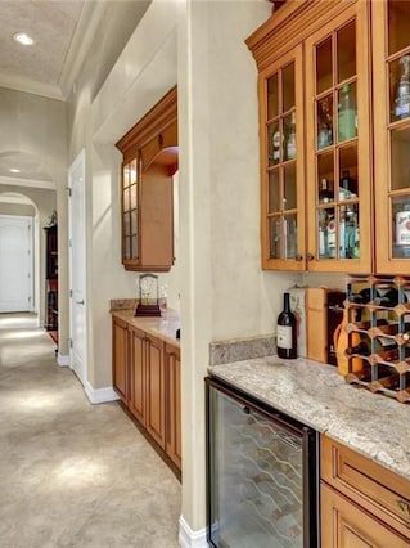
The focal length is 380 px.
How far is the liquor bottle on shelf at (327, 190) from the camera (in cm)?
155.5
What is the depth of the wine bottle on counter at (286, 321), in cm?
183.0
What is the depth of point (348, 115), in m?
1.447
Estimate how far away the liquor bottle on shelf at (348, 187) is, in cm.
145.6
